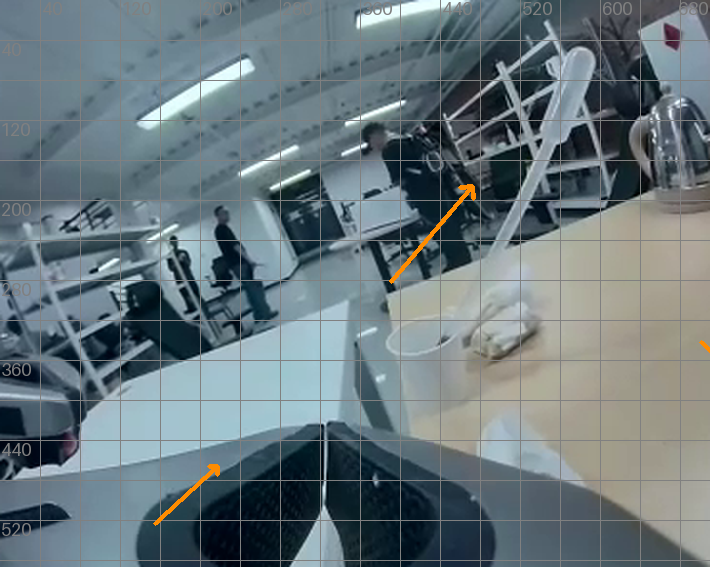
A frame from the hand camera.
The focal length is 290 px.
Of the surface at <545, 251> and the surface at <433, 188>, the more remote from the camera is the surface at <433, 188>.
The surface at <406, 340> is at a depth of twenty-nine centimetres.
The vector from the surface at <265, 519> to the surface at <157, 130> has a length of four hundred fourteen centimetres.
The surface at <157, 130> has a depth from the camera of two hundred eighty-five centimetres.
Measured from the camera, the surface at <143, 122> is two hundred six centimetres away.
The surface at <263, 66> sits two hundred seventy-six centimetres from the camera.
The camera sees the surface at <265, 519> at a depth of eight centimetres.
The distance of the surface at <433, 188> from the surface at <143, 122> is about two hundred fifty-nine centimetres.
